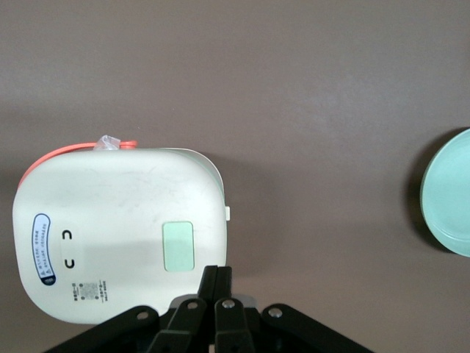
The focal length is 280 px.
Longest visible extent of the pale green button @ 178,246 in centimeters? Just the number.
4.5
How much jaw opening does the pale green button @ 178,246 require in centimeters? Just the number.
2.5
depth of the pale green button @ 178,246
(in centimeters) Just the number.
24.1
